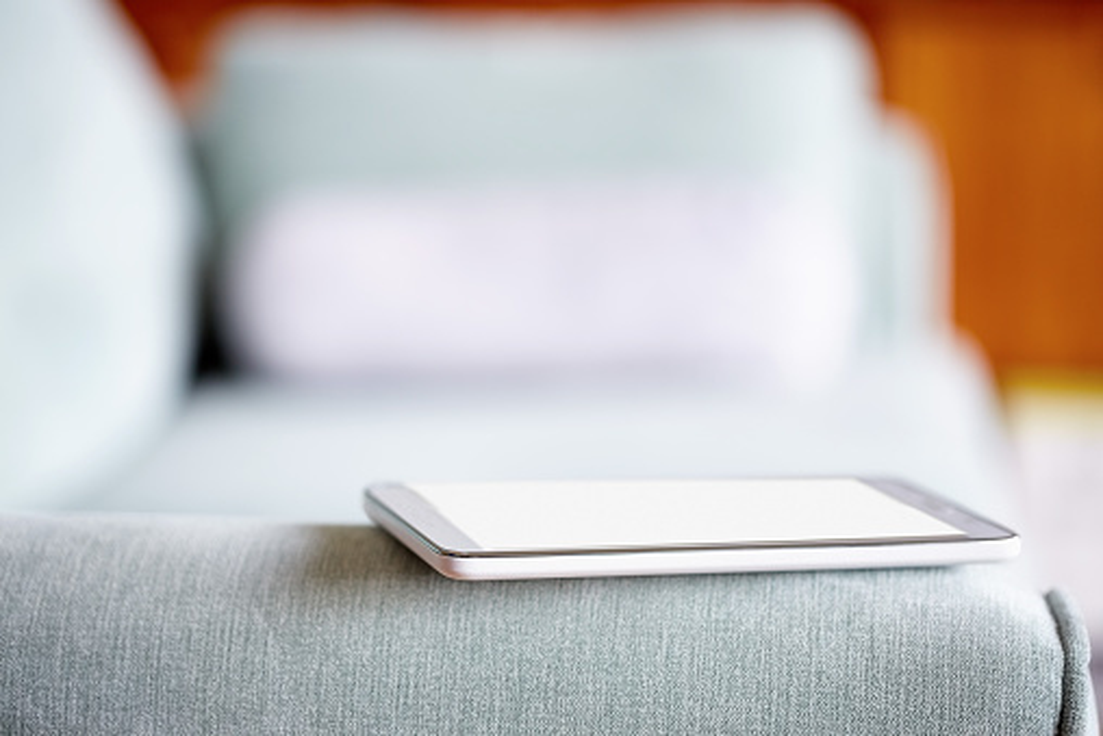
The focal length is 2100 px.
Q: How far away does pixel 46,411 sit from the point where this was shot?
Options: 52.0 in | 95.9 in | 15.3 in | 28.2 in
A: 28.2 in
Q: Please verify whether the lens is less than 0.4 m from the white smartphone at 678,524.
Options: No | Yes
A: No
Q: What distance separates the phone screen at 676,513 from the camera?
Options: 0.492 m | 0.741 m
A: 0.492 m
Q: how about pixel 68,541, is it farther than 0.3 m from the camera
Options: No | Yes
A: Yes
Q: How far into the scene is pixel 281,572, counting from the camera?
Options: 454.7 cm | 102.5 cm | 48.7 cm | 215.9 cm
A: 48.7 cm
